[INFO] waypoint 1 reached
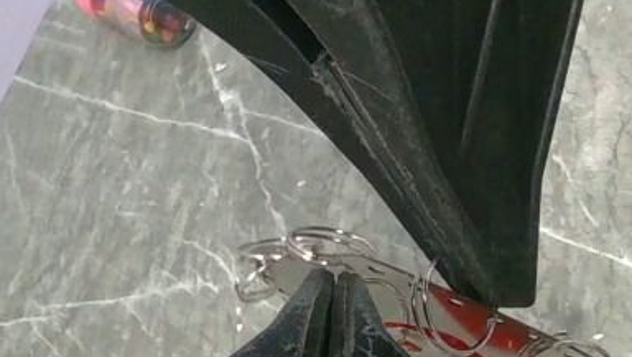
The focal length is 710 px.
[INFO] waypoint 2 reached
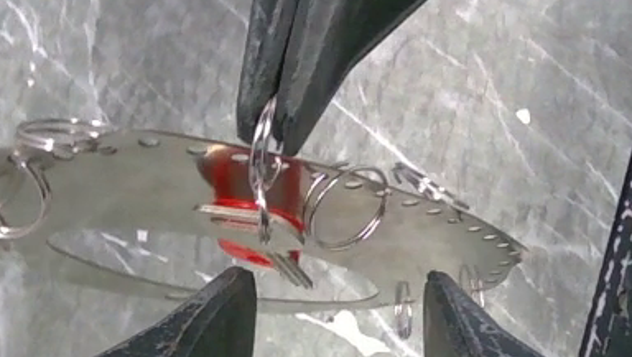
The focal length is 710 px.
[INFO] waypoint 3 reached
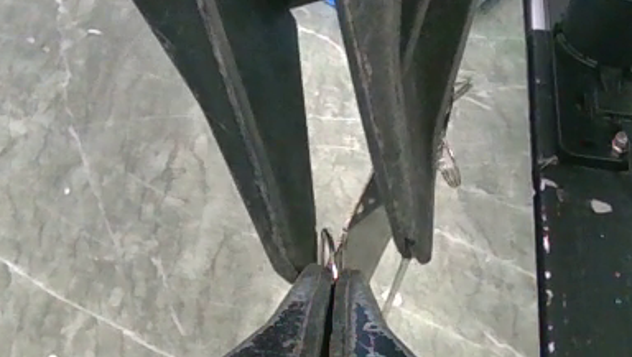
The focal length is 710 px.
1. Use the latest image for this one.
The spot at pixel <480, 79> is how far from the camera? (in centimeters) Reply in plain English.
I'd say 44.6 centimetres.
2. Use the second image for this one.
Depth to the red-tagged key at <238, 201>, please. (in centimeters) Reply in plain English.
About 16.0 centimetres from the camera.
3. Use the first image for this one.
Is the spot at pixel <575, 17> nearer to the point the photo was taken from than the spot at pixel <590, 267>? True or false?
true
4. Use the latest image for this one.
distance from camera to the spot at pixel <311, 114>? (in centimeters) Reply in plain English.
Estimated at 42.5 centimetres.
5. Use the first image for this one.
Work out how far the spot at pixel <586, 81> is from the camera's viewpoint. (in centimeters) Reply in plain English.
Its depth is about 37.0 centimetres.
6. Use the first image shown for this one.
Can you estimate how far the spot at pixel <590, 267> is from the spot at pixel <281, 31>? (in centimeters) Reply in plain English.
23.7 centimetres or so.
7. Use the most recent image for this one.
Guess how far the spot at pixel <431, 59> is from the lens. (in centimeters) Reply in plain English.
15.6 centimetres.
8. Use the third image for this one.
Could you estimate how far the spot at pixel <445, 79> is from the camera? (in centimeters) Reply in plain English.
The depth is 15.6 centimetres.
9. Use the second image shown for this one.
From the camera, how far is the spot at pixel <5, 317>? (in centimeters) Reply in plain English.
38.9 centimetres from the camera.
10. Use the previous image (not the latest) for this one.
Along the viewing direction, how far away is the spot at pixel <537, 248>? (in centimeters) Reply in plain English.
It's 41.4 centimetres away.
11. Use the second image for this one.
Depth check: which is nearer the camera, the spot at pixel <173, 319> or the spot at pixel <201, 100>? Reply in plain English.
It's the spot at pixel <173, 319>.
